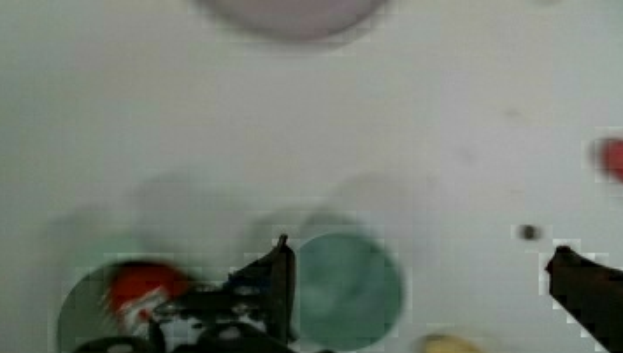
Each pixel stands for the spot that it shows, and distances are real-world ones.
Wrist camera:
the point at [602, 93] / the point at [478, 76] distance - 0.123 m
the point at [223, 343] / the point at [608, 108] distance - 0.538 m
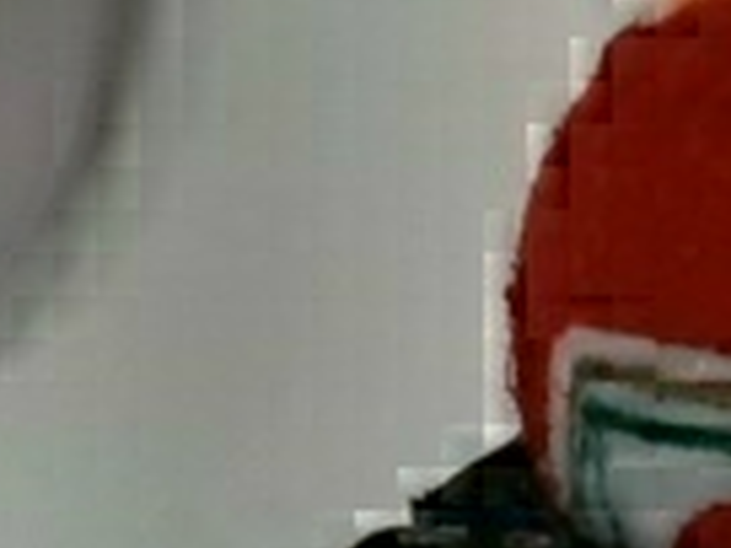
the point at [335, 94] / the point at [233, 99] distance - 0.022 m
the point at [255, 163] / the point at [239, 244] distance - 0.017 m
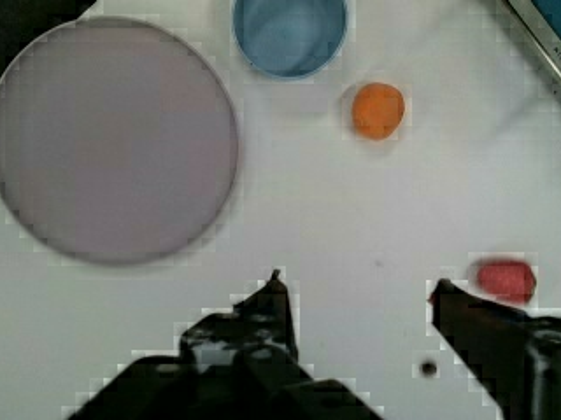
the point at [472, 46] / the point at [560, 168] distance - 0.157 m
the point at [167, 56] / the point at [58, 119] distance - 0.125 m
